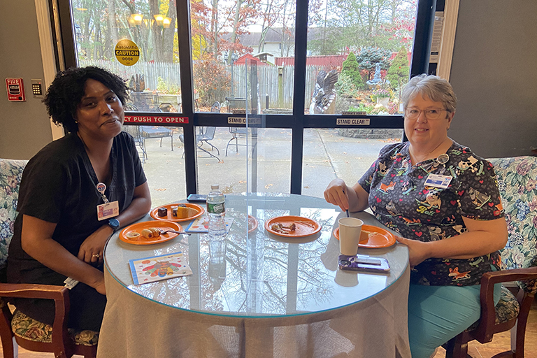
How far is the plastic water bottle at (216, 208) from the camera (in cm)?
145.6
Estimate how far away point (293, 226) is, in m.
1.503
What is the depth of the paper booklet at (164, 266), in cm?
114.5
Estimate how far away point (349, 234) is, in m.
1.208
